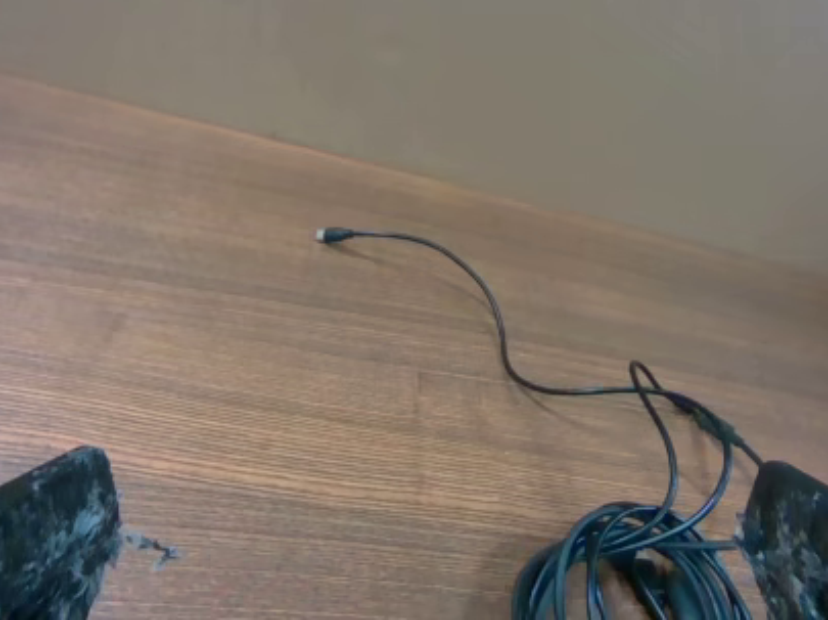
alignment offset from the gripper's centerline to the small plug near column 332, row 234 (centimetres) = left 7.9; down 12.7
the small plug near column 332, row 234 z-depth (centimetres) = 48.1
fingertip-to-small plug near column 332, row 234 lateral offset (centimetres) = left 7.9
